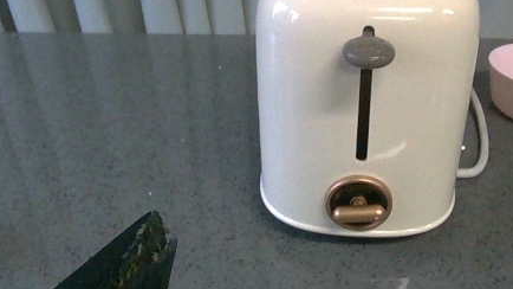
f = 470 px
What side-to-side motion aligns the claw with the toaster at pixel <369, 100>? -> Right by 0.021m.
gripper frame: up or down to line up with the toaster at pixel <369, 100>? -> Down.
